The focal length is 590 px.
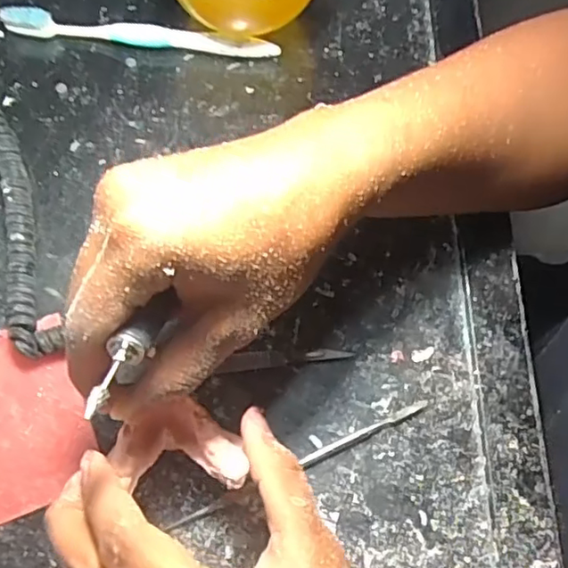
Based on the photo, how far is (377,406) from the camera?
333mm

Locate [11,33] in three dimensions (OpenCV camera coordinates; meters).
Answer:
(-0.186, -0.171, 0.400)

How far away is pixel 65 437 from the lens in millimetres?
315

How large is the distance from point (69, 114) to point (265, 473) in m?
0.269

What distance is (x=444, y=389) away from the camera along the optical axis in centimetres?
33.9

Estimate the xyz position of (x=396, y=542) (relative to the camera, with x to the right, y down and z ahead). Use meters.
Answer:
(0.058, 0.134, 0.309)

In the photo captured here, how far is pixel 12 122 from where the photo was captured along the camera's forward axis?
14.97 inches

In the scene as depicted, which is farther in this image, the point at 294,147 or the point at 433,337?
the point at 433,337

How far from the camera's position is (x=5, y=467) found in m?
0.307

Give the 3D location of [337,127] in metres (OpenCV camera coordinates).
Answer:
(0.023, -0.067, 0.259)

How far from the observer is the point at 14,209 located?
34.3cm

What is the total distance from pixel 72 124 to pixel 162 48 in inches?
3.18

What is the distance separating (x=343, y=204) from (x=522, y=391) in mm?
176

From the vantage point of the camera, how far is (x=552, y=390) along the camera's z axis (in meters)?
0.350

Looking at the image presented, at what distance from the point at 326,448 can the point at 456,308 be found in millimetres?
114

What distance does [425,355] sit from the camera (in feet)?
1.130

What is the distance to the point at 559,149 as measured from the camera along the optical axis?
0.321 m

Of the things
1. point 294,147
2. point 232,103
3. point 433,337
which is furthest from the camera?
point 232,103

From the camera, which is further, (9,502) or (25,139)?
(25,139)

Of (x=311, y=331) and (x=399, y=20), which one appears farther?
(x=399, y=20)

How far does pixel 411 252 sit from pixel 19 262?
231 mm

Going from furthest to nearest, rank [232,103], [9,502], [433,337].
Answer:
[232,103]
[433,337]
[9,502]

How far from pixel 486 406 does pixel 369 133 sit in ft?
0.572
